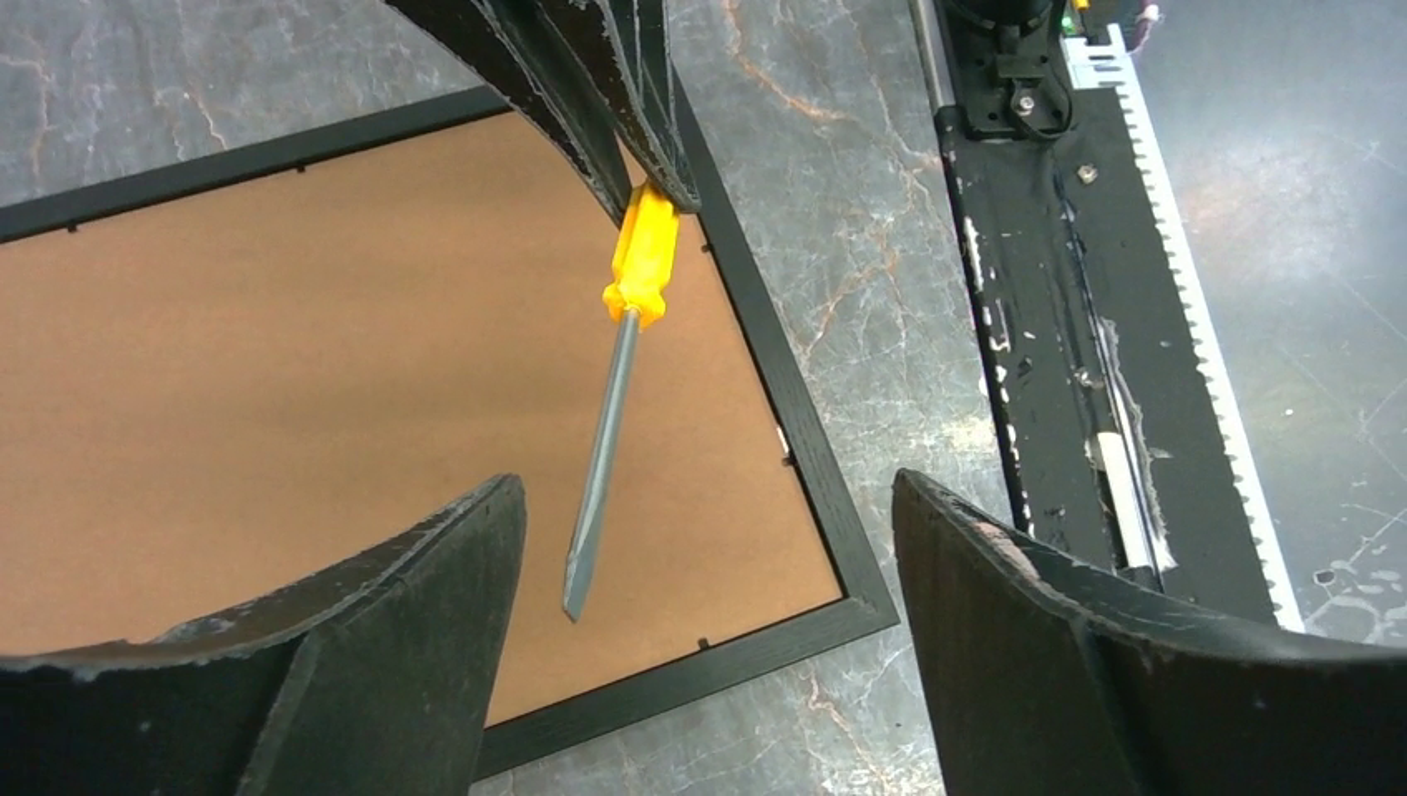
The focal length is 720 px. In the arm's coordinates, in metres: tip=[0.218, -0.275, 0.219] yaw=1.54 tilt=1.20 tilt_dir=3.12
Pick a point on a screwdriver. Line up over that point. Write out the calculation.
Screwdriver: at (642, 264)
Going straight down, the gripper lands at: (717, 568)
Error right in the picture ≈ -0.019 m
Error up in the picture ≈ 0.072 m
Picture right, in the arm's axes = (cos(yaw), sin(yaw)) = (cos(1.54), sin(1.54)) = (0.031, 1.000)
Picture up, in the arm's axes = (-sin(yaw), cos(yaw)) = (-1.000, 0.031)
Move = error right * picture right + error up * picture up = -0.019 * (0.031, 1.000) + 0.072 * (-1.000, 0.031) = (-0.073, -0.017) m
Goal = tip + move = (0.218, -0.275) + (-0.073, -0.017) = (0.145, -0.292) m
Length of the move = sqrt((-0.073)^2 + (-0.017)^2) = 0.075 m
Lined up to begin with (within 0.02 m)? 0.075 >= 0.02, so no
